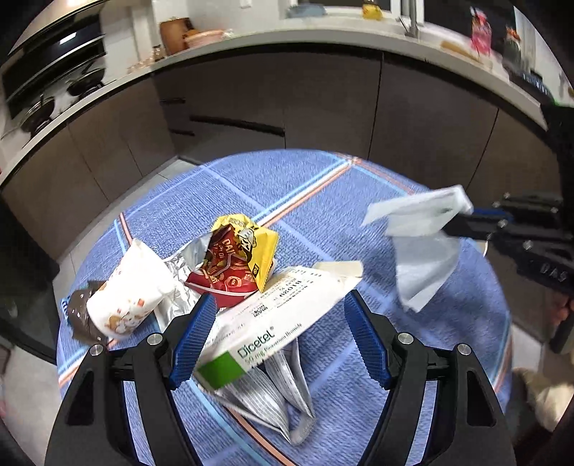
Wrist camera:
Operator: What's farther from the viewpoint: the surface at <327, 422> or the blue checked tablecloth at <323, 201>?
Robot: The blue checked tablecloth at <323, 201>.
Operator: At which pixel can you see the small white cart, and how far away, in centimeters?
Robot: Not found.
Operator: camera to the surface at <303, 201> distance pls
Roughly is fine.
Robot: About 26 cm.
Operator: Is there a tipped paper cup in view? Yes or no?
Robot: Yes.
